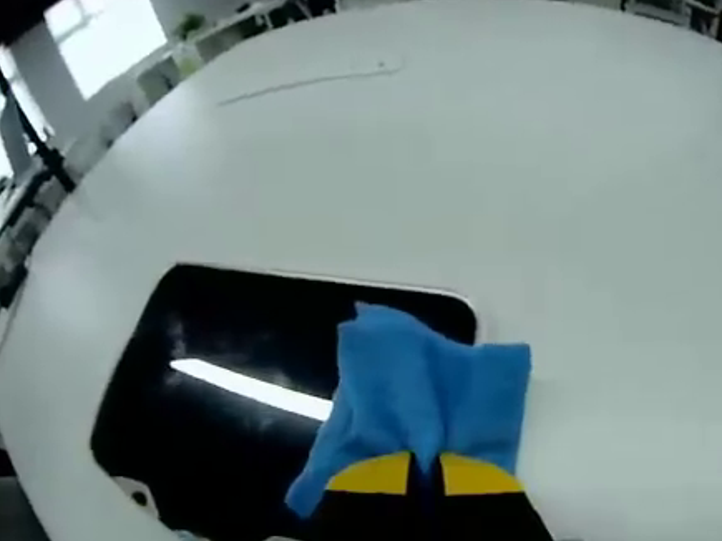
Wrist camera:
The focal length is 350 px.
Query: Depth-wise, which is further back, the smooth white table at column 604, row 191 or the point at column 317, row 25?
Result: point at column 317, row 25
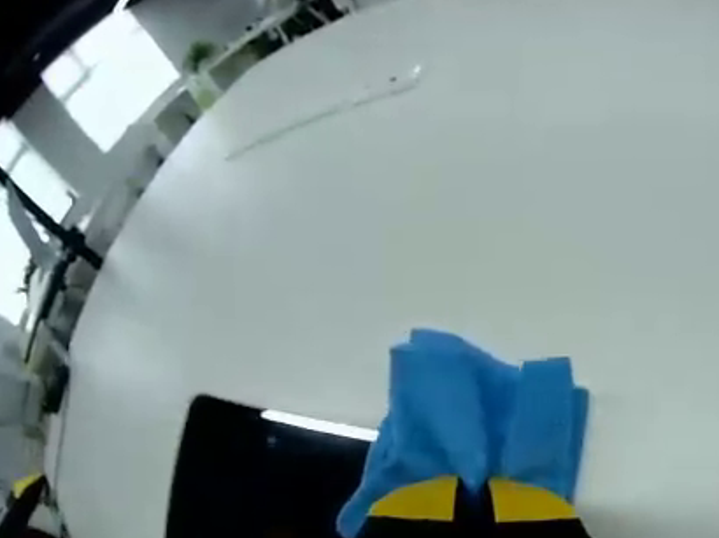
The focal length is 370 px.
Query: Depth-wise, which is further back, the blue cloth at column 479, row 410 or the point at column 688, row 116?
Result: point at column 688, row 116
